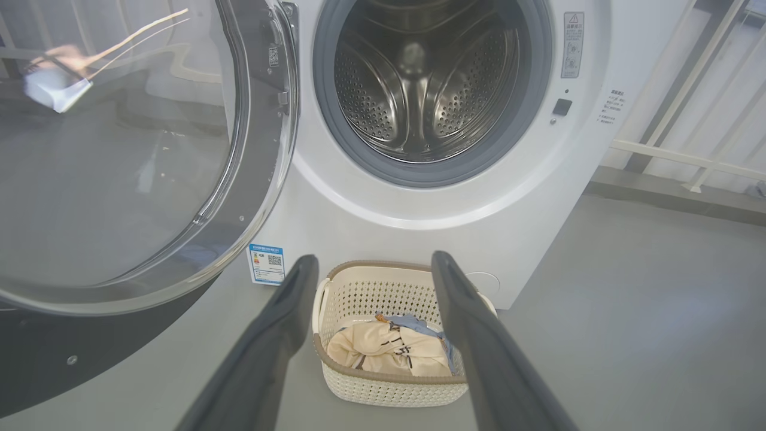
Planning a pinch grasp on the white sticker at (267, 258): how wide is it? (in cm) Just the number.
6.4
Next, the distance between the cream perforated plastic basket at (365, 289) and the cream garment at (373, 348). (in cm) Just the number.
12.8
